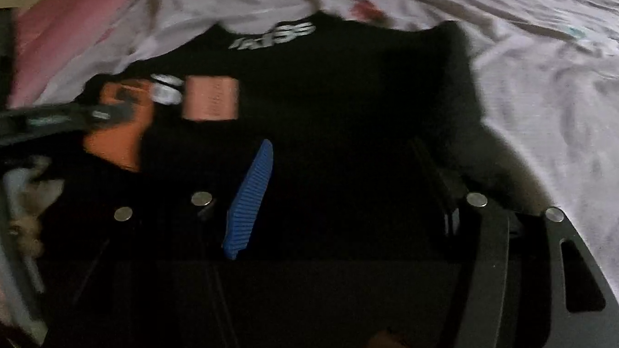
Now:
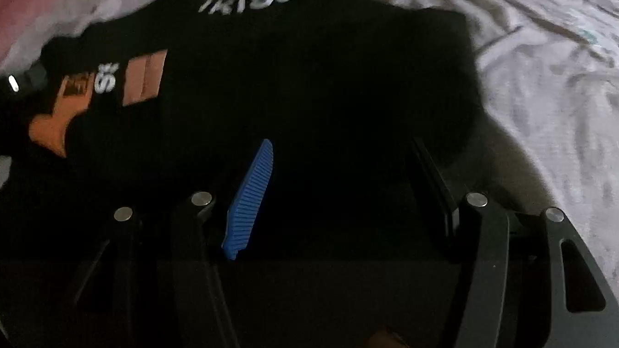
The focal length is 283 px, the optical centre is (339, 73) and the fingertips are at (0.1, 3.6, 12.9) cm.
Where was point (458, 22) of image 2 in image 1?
[451, 39]
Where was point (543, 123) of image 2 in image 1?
[530, 114]
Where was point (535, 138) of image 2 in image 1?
[521, 127]
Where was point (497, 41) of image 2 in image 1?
[486, 50]
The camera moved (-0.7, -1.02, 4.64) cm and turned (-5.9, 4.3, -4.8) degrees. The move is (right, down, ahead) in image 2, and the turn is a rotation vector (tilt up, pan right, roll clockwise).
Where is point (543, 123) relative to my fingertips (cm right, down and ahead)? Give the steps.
Match in image 1: (530, 114)
Lens distortion: too large to triangulate
Estimated depth ≈ 16.3 cm
Right of the camera ≈ 14.9 cm
Down from the camera ≈ 3.7 cm
Offset = (right, down, depth) − fingertips = (14.9, 3.7, 16.3) − (0.1, 3.6, 12.9) = (14.8, 0.1, 3.4) cm
Is that point where the fingertips would close? no
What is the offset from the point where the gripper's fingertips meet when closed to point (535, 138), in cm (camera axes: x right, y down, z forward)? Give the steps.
Match in image 1: (521, 127)
Lens distortion: too large to triangulate
Estimated depth ≈ 15.5 cm
Right of the camera ≈ 13.4 cm
Down from the camera ≈ 4.5 cm
Offset = (right, down, depth) − fingertips = (13.4, 4.5, 15.5) − (0.1, 3.6, 12.9) = (13.3, 0.9, 2.6) cm
Is that point where the fingertips would close? no
